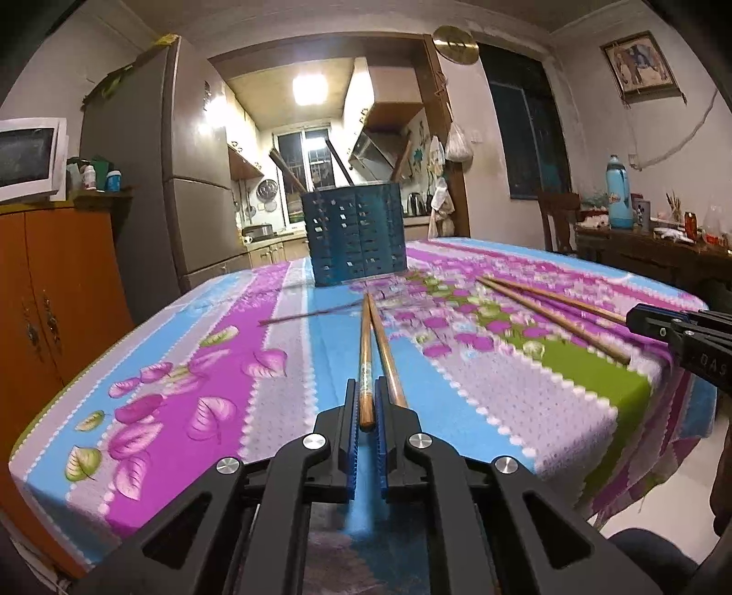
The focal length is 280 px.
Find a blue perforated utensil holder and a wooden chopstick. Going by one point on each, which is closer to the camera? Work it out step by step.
Blue perforated utensil holder: at (354, 226), depth ≈ 38.3 cm
Wooden chopstick: at (557, 319), depth ≈ 19.2 cm
Compare the depths: 19.2 < 38.3
Answer: wooden chopstick
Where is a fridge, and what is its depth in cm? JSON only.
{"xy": [161, 131], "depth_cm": 64.8}
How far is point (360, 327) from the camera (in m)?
0.241
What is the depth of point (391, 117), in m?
1.854
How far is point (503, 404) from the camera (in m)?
0.122
